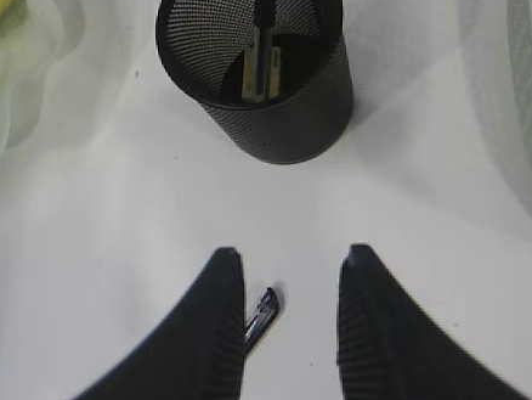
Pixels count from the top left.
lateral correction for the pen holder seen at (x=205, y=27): Left
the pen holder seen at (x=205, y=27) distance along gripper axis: 20.5 centimetres
